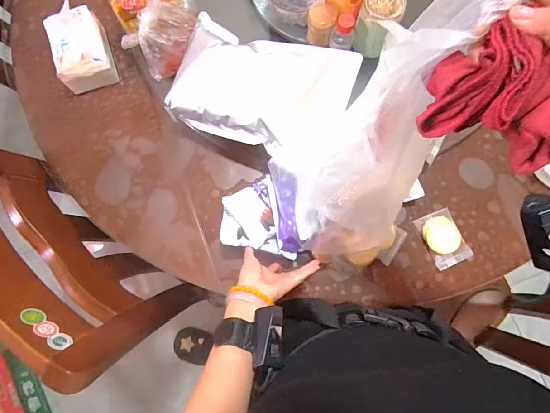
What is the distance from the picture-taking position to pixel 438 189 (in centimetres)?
66.8

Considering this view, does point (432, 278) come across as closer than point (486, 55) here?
No

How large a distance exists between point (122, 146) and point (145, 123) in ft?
0.21

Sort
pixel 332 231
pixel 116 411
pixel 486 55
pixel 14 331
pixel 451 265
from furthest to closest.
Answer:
pixel 116 411 → pixel 451 265 → pixel 332 231 → pixel 14 331 → pixel 486 55

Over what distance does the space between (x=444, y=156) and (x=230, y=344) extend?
52.5 cm

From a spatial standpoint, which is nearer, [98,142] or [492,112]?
[492,112]

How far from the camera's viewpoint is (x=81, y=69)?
64.5 cm

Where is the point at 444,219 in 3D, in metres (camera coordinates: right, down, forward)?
(0.307, 0.025, 0.635)

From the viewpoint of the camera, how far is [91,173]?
66.6 centimetres

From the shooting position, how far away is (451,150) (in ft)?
2.21

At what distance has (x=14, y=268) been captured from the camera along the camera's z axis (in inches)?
20.19

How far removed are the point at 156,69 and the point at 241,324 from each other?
506mm

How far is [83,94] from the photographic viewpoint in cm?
70.1

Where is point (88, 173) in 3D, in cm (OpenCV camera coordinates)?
(-35.7, -6.3, 66.5)

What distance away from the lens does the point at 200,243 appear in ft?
2.14

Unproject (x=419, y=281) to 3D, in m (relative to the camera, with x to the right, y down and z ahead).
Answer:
(0.262, 0.137, 0.633)

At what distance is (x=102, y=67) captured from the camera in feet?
2.16

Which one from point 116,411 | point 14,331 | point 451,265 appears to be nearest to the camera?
point 14,331

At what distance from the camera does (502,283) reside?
2.953 feet

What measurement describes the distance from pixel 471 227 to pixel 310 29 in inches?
18.55

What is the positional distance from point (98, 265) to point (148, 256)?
4.83 inches

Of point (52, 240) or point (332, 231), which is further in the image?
point (52, 240)

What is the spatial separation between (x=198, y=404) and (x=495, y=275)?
0.55 meters
